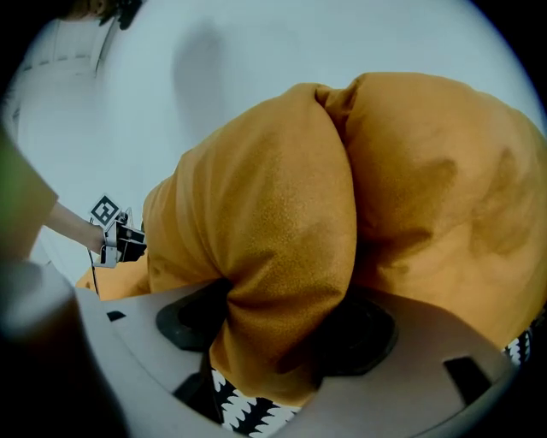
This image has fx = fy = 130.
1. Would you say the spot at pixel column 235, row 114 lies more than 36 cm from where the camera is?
Nope
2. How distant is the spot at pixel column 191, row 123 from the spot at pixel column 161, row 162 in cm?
About 26.0 cm, straight-line.
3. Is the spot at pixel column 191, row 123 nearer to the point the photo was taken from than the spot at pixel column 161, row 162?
Yep
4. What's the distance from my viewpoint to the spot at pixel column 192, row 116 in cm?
It's roughly 27.8 cm from the lens.
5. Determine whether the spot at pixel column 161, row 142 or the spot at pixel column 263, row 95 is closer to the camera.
Closer: the spot at pixel column 263, row 95
